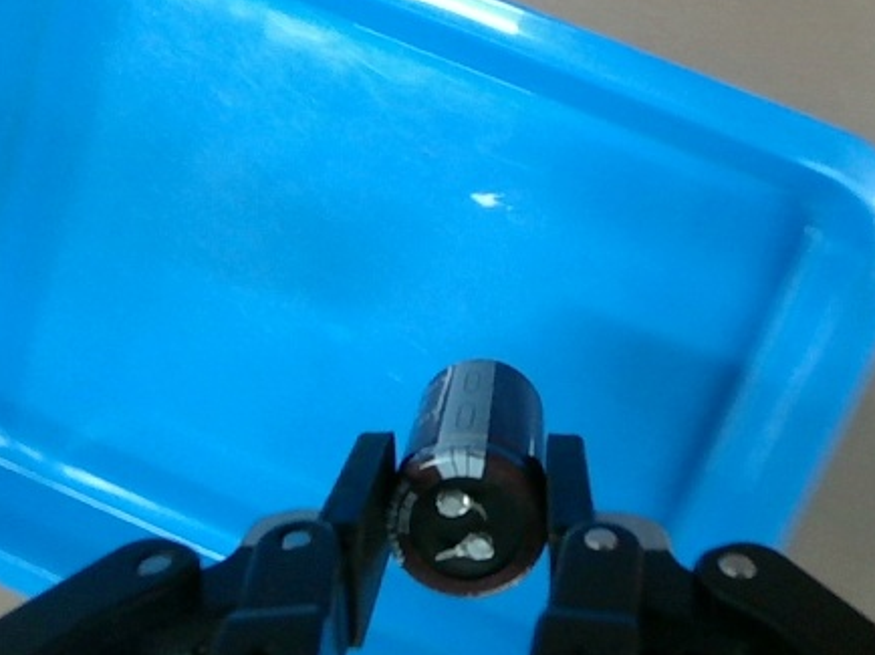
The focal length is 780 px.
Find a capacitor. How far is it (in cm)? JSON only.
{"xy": [466, 514], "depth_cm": 13.8}
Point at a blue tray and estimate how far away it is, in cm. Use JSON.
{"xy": [224, 174], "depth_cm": 28.3}
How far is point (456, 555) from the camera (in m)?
0.140
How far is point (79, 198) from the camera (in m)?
0.291
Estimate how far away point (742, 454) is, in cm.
26.7
